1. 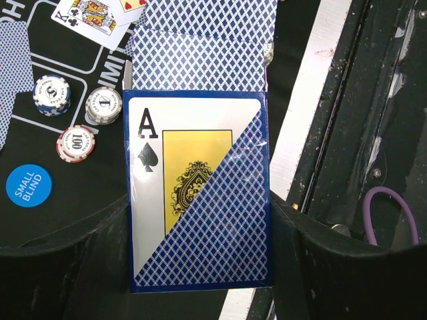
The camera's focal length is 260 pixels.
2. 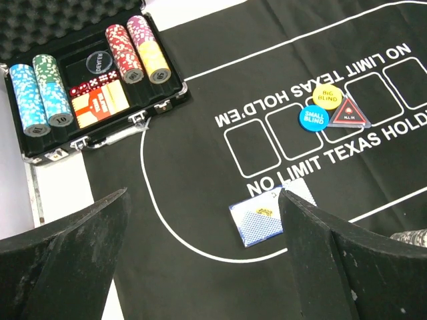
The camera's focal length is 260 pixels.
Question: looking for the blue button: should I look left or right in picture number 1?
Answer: left

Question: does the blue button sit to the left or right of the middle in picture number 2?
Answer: right

